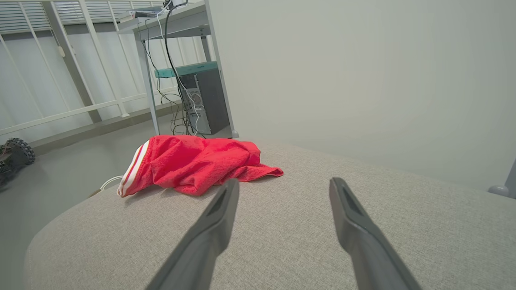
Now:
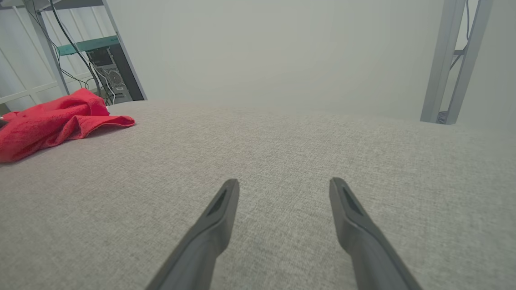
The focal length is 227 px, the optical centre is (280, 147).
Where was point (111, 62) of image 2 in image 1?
[195, 86]
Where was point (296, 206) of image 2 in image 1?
[480, 284]
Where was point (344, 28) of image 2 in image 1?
[440, 97]
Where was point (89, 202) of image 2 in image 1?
[310, 251]
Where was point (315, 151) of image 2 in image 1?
[466, 234]
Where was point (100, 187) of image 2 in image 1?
[309, 239]
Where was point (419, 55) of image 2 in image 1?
[513, 130]
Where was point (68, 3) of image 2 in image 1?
[172, 36]
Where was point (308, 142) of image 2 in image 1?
[454, 223]
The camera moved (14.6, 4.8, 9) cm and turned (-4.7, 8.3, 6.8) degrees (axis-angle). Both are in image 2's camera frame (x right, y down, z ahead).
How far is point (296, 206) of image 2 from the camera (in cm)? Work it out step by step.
Match in image 1: (480, 284)
Lens distortion: too large to triangulate
Depth ~ 13.1 cm
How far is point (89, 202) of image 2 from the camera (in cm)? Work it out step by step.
Match in image 1: (310, 251)
Lens distortion: small
Without the rotation = (310, 251) rotated by (4.7, -8.3, -6.8) degrees = (287, 226)
Disparity in x = 287 - 89 = 198 px
Pixels from centre = 287 - 280 = 7 px
Depth = (focal length * move right - pixels from centre * move ahead) / disparity = (227 * 14.6 - 7 * 9) / 198 = (3314.2 - 63) / 198 = 3251.2 / 198 = 16.4 cm
